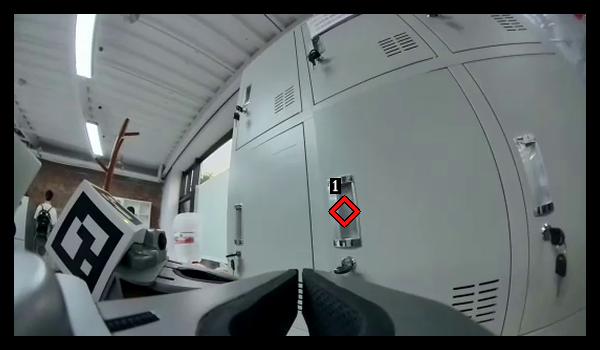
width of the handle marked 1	46 mm.
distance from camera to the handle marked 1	238 mm.
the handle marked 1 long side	110 mm.
